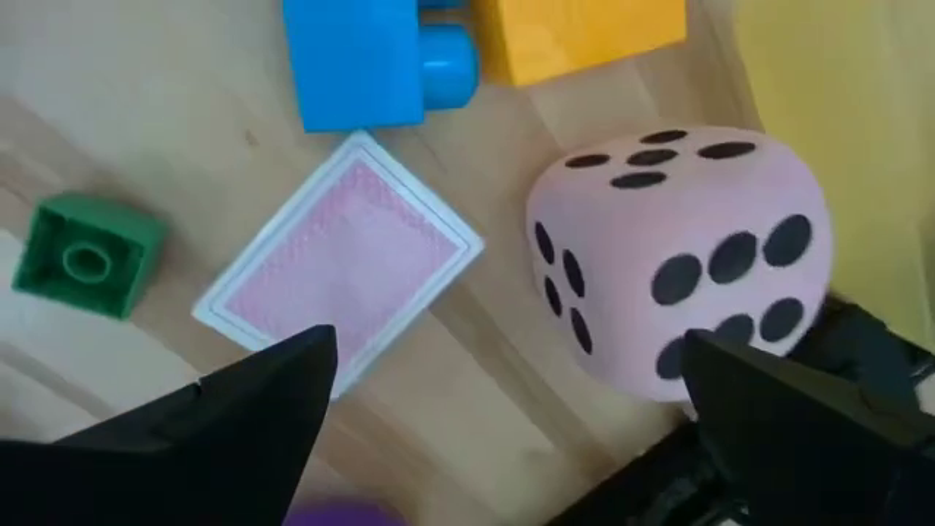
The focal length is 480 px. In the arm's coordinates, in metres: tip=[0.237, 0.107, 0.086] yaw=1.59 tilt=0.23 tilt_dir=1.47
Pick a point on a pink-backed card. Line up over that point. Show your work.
Pink-backed card: pixel (344, 278)
Where the gripper would land: (448, 236)
Error right in the image ≈ -0.040 m
Error up in the image ≈ -0.012 m
Image right, in the arm's axes = (cos(yaw), sin(yaw)) = (cos(1.59), sin(1.59)) = (-0.019, 1.000)
Image up, in the arm's axes = (-sin(yaw), cos(yaw)) = (-1.000, -0.019)
Move = error right * image right + error up * image up = -0.040 * (-0.019, 1.000) + (-0.012) * (-1.000, -0.019) = (0.013, -0.040) m
Goal = tip + move = (0.237, 0.107) + (0.013, -0.040) = (0.250, 0.067) m
Distance to move = sqrt(0.013^2 + (-0.040)^2) = 0.042 m
Lined up before the move (within 0.02 m)? 0.042 >= 0.02, so no
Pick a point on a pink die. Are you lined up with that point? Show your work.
Pink die: pixel (672, 263)
Where the gripper would land: (448, 236)
Error right in the image ≈ 0.054 m
Error up in the image ≈ 0.008 m (as if seen from straight overhead; perspective puts the point's pixel below the landing spot)
Image right, in the arm's axes = (cos(yaw), sin(yaw)) = (cos(1.59), sin(1.59)) = (-0.019, 1.000)
Image up, in the arm's axes = (-sin(yaw), cos(yaw)) = (-1.000, -0.019)
Move = error right * image right + error up * image up = 0.054 * (-0.019, 1.000) + 0.008 * (-1.000, -0.019) = (-0.009, 0.054) m
Goal = tip + move = (0.237, 0.107) + (-0.009, 0.054) = (0.228, 0.161) m
Distance to move = sqrt((-0.009)^2 + 0.054^2) = 0.055 m
Lined up (within 0.02 m)? 0.055 >= 0.02, so no
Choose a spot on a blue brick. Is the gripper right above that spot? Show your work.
Blue brick: pixel (371, 59)
Where the gripper would land: (448, 236)
Error right in the image ≈ -0.026 m
Error up in the image ≈ 0.063 m
Image right, in the arm's axes = (cos(yaw), sin(yaw)) = (cos(1.59), sin(1.59)) = (-0.019, 1.000)
Image up, in the arm's axes = (-sin(yaw), cos(yaw)) = (-1.000, -0.019)
Move = error right * image right + error up * image up = -0.026 * (-0.019, 1.000) + 0.063 * (-1.000, -0.019) = (-0.063, -0.027) m
Goal = tip + move = (0.237, 0.107) + (-0.063, -0.027) = (0.174, 0.080) m
Distance to move = sqrt((-0.063)^2 + (-0.027)^2) = 0.069 m
Lined up (within 0.02 m)? 0.069 >= 0.02, so no
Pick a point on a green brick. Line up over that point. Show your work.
Green brick: pixel (88, 256)
Where the gripper would land: (448, 236)
Error right in the image ≈ -0.121 m
Error up in the image ≈ 0.002 m
Image right, in the arm's axes = (cos(yaw), sin(yaw)) = (cos(1.59), sin(1.59)) = (-0.019, 1.000)
Image up, in the arm's axes = (-sin(yaw), cos(yaw)) = (-1.000, -0.019)
Move = error right * image right + error up * image up = -0.121 * (-0.019, 1.000) + 0.002 * (-1.000, -0.019) = (0.000, -0.121) m
Goal = tip + move = (0.237, 0.107) + (0.000, -0.121) = (0.237, -0.014) m
Distance to move = sqrt(0.000^2 + (-0.121)^2) = 0.121 m
Lined up before the move (within 0.02 m)? 0.121 >= 0.02, so no
